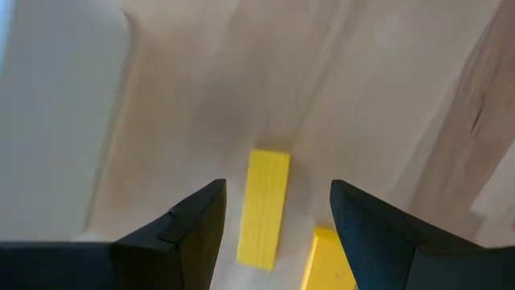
For the yellow block at <269, 162>, the width is 24 millimeters.
The maximum extent of the yellow block at <269, 162> is roughly 74 millimeters.
In this image, the depth of the yellow block at <269, 162> is roughly 155 millimeters.
